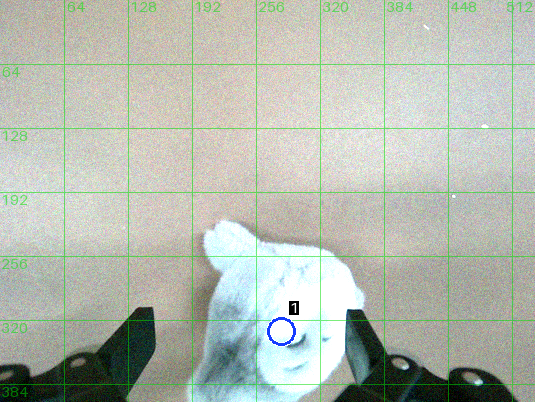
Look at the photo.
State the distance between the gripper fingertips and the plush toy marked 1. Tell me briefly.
Around 2.5 centimetres, I'd say.

